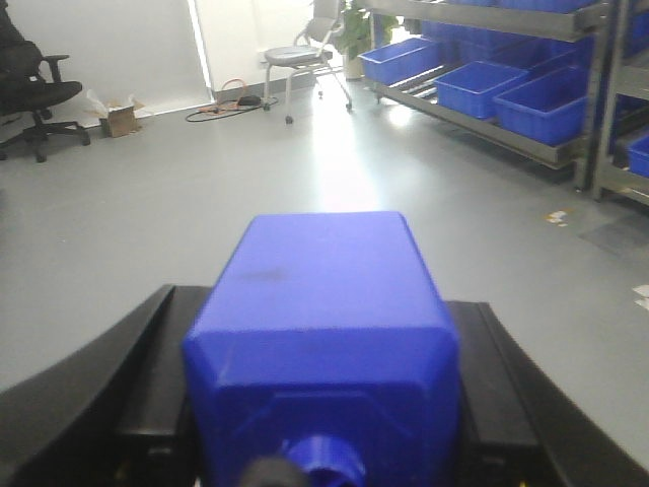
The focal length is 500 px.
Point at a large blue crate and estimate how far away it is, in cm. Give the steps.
Position in the image: (388, 65)
Edges: (364, 73), (441, 47)
Size in pixels = sqrt((441 - 364)**2 + (73 - 47)**2) = 81 px
Actual size ~ 52.1 cm
Depth = focal length * actual size / size in pixels = 500 * 52.1 / 81 = 321.6 cm
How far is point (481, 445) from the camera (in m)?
0.072
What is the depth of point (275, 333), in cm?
7.8
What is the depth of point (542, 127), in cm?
214.4
